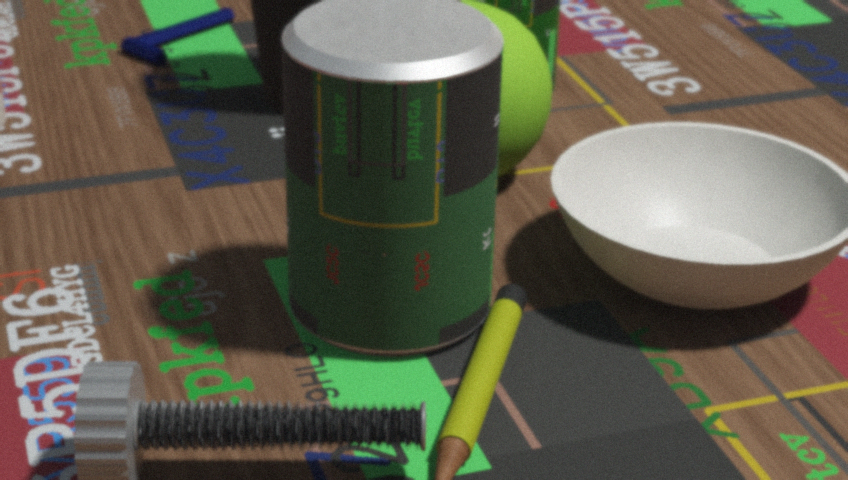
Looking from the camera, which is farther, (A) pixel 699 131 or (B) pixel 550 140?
(B) pixel 550 140

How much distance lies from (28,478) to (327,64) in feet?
0.520

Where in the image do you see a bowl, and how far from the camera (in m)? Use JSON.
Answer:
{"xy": [703, 211], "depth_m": 0.611}

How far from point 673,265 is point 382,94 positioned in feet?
0.400

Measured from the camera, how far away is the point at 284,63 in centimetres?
50.0

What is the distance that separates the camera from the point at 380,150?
19.15 inches

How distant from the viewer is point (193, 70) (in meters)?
0.749

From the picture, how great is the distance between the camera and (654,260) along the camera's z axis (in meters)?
0.524

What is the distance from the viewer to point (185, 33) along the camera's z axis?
30.77 inches

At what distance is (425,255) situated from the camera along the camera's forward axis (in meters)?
0.507

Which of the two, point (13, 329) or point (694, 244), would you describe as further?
point (694, 244)

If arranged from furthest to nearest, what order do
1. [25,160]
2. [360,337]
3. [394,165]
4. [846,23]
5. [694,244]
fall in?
[846,23], [25,160], [694,244], [360,337], [394,165]

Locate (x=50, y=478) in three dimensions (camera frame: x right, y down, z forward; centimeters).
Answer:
(-11.5, 7.3, 46.6)

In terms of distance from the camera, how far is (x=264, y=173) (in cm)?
65.2

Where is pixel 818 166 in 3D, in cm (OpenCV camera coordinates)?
(15.3, -2.9, 58.9)

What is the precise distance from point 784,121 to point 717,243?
0.137m

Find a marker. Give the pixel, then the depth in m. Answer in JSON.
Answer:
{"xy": [479, 382], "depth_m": 0.497}

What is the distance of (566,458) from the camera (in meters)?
0.480

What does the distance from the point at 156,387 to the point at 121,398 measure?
6.8 centimetres
